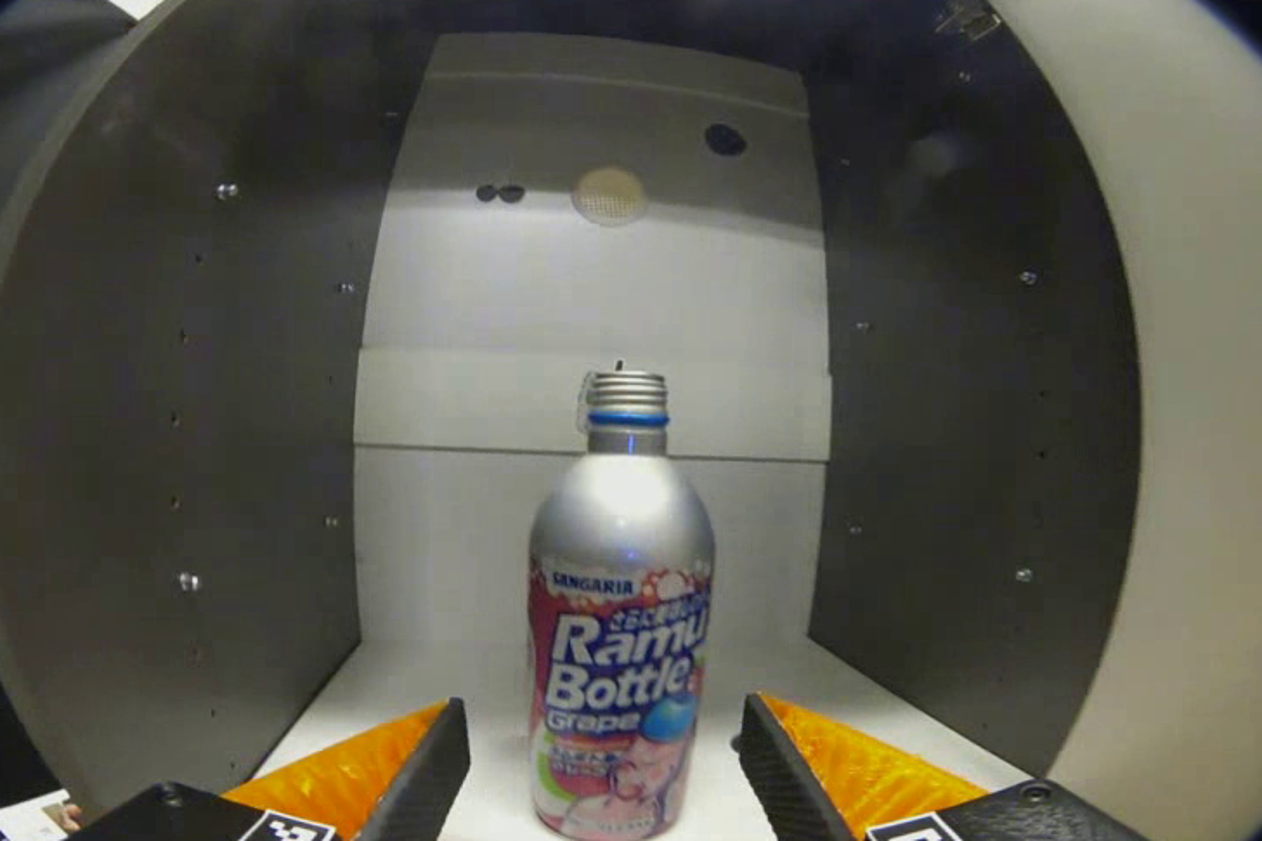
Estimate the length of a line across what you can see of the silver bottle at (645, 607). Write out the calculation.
Real size ≈ 5.6 cm
Edge pixels: (527, 602), (712, 610)
Apparent size = √((712 − 527)² + (610 − 602)²) = 185 px
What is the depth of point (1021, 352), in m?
0.20
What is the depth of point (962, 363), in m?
0.24
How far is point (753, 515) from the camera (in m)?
0.37
